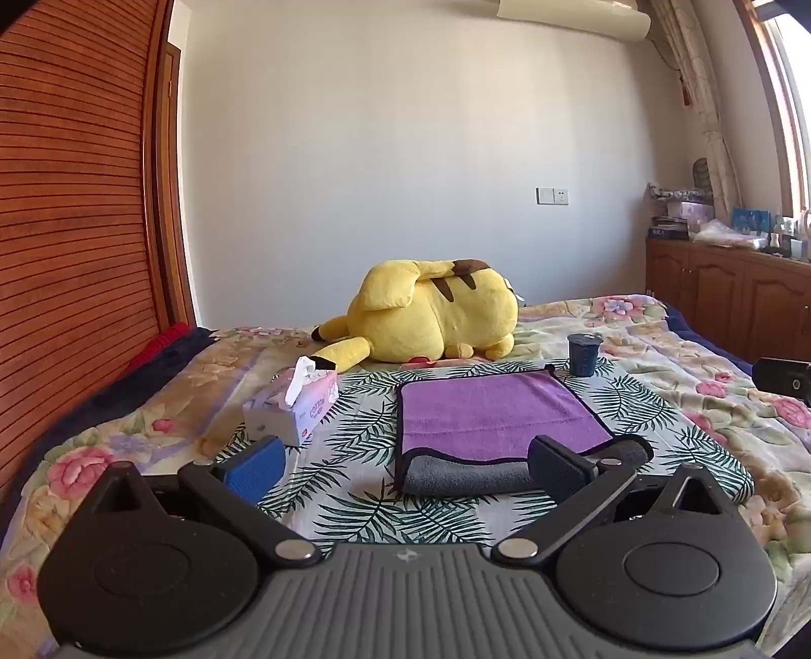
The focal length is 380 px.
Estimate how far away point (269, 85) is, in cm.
145.7
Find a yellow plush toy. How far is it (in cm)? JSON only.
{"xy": [436, 315], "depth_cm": 80.6}
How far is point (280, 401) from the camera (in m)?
0.46
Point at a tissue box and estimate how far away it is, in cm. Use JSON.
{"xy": [294, 406], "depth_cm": 47.1}
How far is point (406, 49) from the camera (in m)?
1.42
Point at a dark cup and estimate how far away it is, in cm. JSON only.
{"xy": [583, 355], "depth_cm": 61.8}
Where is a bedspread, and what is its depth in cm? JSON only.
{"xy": [685, 386], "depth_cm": 58.9}
